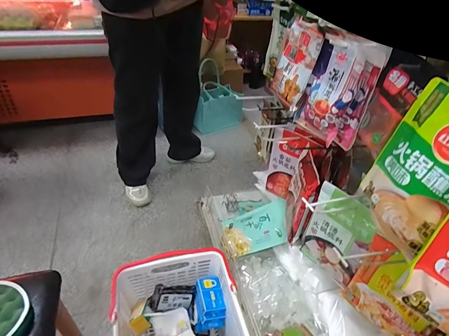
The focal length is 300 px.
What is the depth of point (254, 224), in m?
0.91
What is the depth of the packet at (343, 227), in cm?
66.0
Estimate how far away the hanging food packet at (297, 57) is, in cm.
60.0
